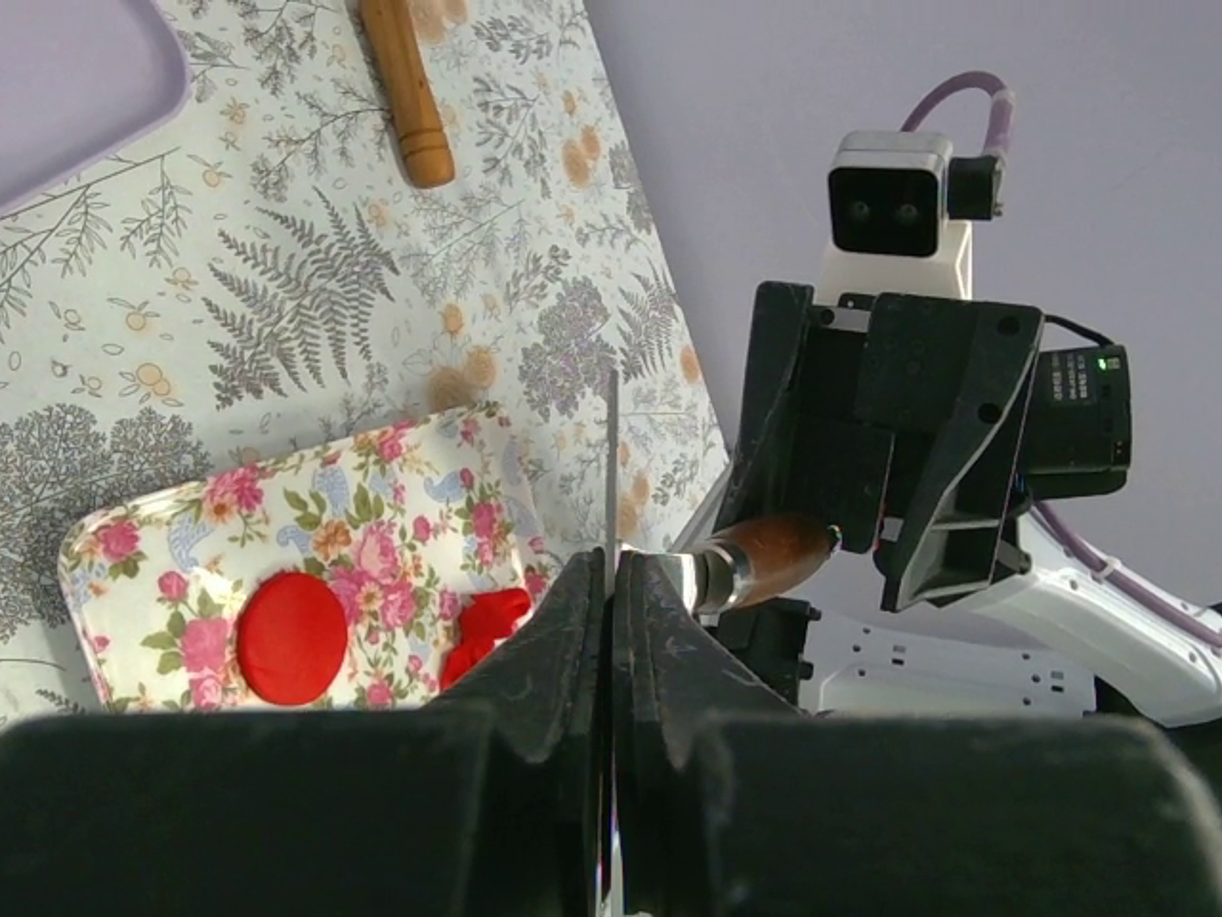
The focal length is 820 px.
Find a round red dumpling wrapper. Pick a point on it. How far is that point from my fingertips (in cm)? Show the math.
Where the fingertips would meet: at (620, 571), depth ≈ 14.9 cm
Round red dumpling wrapper: at (293, 621), depth ≈ 40.5 cm
Forward = object depth - fingertip depth = 40.5 - 14.9 = 25.6 cm
Right of the fingertips ≈ -16.6 cm
Down from the fingertips ≈ 5.8 cm
Straight-line distance = √(forward² + right² + down²) = √(25.6² + (-16.6)² + 5.8²) = 31.1 cm
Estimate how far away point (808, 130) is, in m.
0.743
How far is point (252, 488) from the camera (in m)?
0.401
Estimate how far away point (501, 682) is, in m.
0.084
